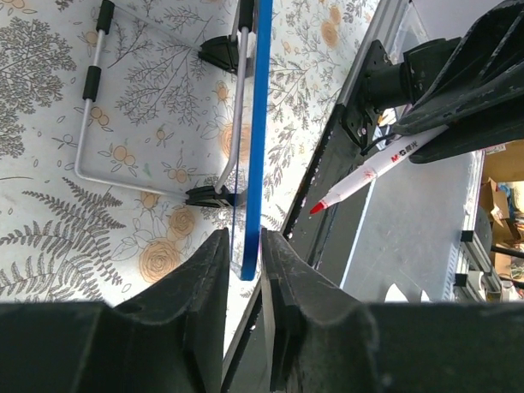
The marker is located 7cm from the end effector's fingertips.
